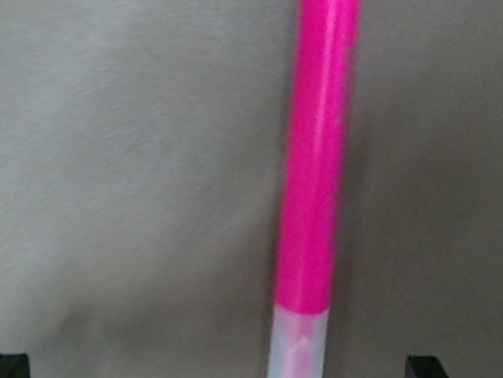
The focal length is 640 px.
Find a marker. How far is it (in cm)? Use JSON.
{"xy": [329, 20], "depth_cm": 16.2}
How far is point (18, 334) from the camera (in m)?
0.181
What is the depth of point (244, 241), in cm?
18.1
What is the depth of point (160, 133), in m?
0.177
